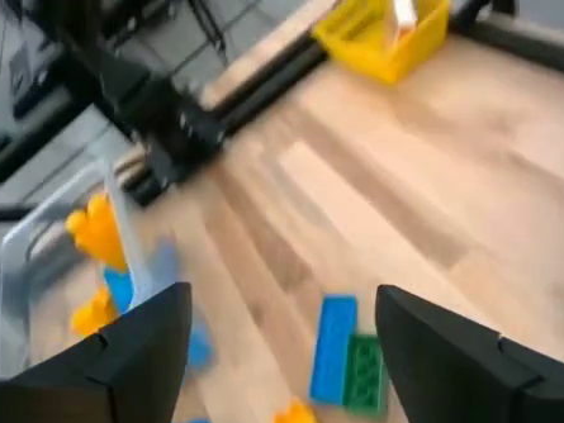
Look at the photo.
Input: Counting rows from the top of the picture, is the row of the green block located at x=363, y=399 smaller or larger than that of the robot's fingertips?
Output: The row number is larger for the green block located at x=363, y=399.
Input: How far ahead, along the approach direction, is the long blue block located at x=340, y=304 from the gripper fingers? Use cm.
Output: The long blue block located at x=340, y=304 is 24.7 centimetres ahead.
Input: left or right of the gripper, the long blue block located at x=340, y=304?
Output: Right, no doubt.
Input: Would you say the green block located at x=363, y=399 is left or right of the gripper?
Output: Going by the photo, right.
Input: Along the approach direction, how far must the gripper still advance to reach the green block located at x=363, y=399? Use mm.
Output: 163 millimetres from the fingertips.
